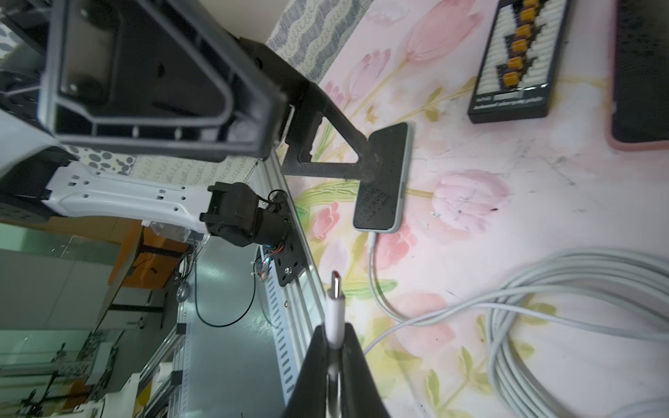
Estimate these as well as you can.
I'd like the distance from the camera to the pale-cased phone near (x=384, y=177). 32.8 centimeters
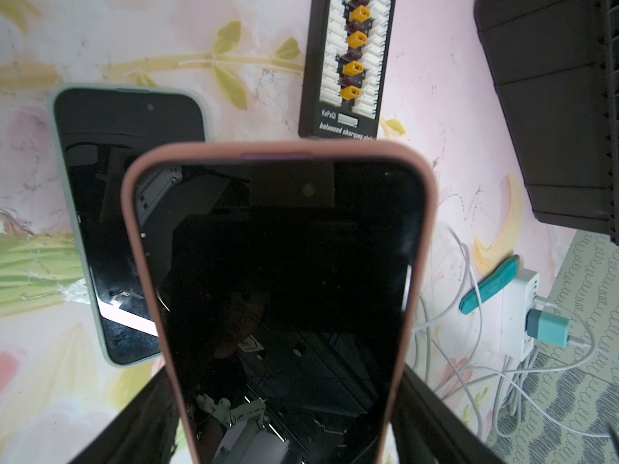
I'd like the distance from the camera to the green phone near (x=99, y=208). 13.1 centimeters
